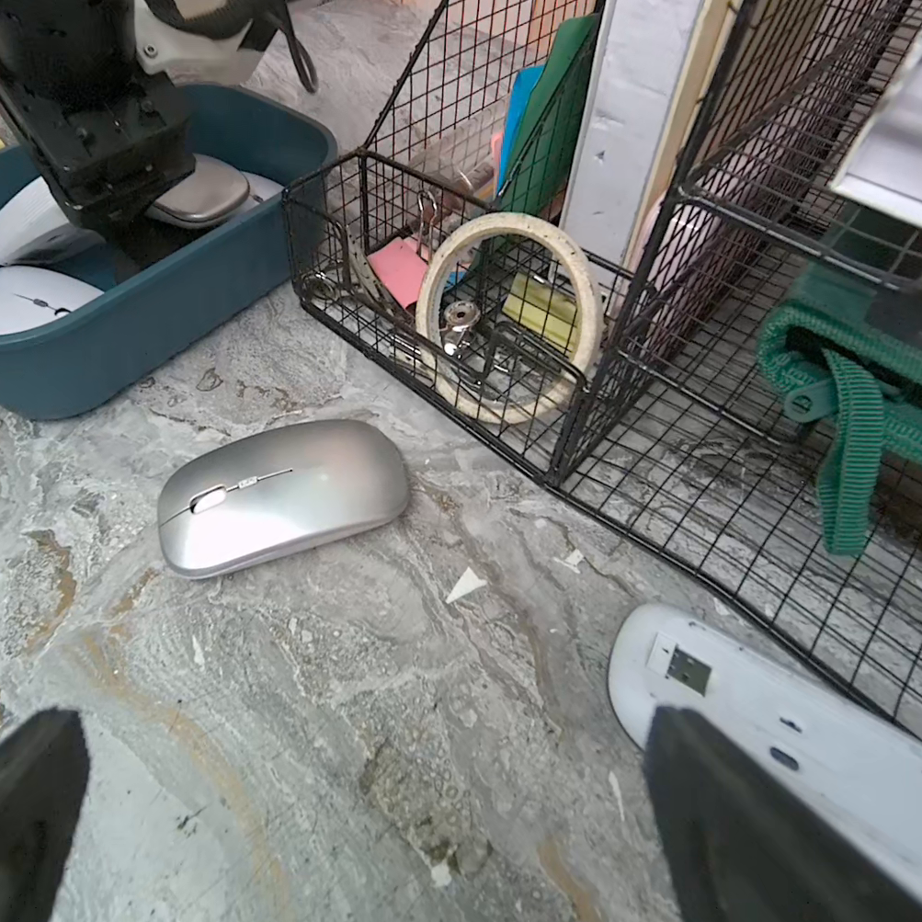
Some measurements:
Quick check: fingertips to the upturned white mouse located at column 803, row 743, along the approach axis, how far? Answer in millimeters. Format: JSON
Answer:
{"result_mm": 71}
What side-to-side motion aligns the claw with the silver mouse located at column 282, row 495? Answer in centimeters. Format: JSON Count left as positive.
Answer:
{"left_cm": 4.1}
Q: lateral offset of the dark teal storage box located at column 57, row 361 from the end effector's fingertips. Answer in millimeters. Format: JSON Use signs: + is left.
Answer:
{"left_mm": 151}
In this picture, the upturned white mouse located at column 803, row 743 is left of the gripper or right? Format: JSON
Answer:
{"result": "right"}
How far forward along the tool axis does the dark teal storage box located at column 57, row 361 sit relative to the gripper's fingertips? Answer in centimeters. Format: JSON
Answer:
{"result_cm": 20.2}
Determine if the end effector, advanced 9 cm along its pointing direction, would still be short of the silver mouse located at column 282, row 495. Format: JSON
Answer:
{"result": true}
